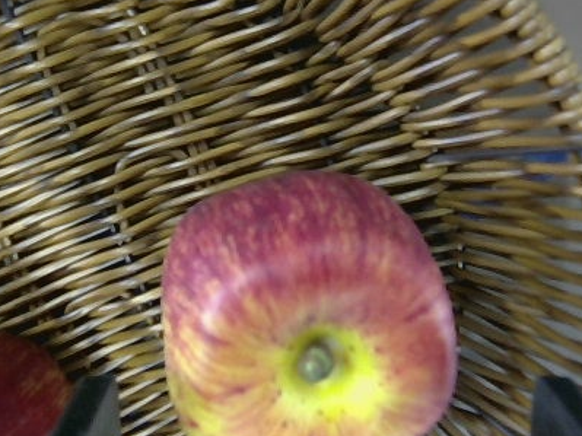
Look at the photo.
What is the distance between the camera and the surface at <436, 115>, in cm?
19.0
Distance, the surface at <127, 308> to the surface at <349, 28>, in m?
0.107
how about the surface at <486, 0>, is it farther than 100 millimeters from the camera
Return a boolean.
true
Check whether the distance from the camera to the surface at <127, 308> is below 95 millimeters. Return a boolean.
false
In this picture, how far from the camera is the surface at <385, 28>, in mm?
177
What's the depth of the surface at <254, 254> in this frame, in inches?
6.2
